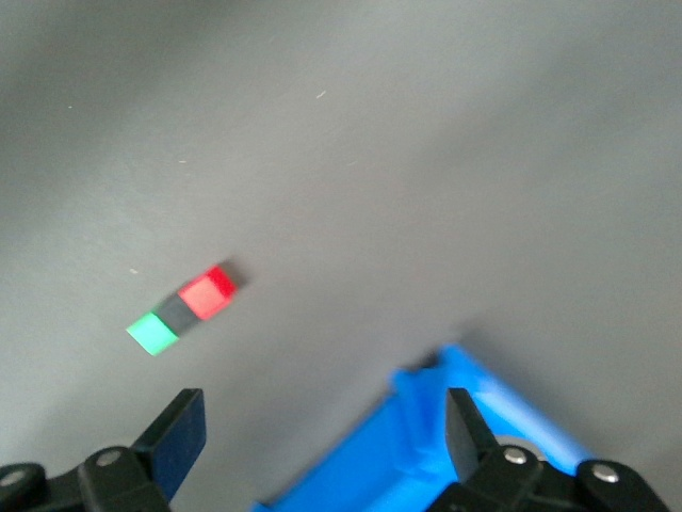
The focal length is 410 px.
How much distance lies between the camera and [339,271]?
44.6cm

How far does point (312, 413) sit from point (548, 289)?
31.3 centimetres

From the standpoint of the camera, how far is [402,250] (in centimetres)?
44.3

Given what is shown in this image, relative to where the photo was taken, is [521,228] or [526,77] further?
[521,228]

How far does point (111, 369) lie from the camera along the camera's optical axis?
1.520 ft

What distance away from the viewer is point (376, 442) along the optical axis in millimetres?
416

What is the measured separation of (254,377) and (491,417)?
0.27 meters

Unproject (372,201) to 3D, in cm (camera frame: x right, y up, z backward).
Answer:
(2.9, 5.8, -42.5)

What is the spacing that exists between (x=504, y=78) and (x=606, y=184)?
0.533 ft

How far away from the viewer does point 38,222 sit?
1.333 feet

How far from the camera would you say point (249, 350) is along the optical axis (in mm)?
467

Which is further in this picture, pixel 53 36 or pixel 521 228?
pixel 521 228

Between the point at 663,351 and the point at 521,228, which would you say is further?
the point at 663,351

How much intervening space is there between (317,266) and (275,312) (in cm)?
7.0

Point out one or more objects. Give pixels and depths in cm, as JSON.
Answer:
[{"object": "blue bin", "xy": [426, 437], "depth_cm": 35.6}]

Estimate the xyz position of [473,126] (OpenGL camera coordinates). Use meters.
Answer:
(0.129, 0.130, -0.408)

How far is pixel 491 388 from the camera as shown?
41.3 centimetres

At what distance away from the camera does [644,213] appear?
1.479ft
